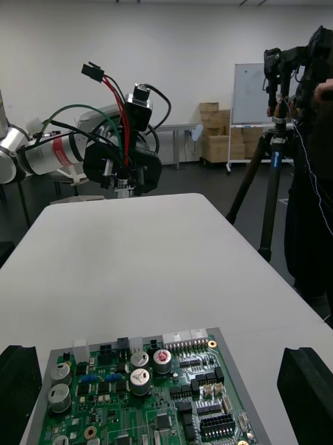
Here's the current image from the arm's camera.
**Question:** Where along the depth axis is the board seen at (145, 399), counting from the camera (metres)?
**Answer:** 0.24

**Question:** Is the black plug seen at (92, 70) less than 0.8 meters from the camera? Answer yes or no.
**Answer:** Yes.

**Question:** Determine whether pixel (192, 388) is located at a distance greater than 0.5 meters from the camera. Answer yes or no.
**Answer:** No.

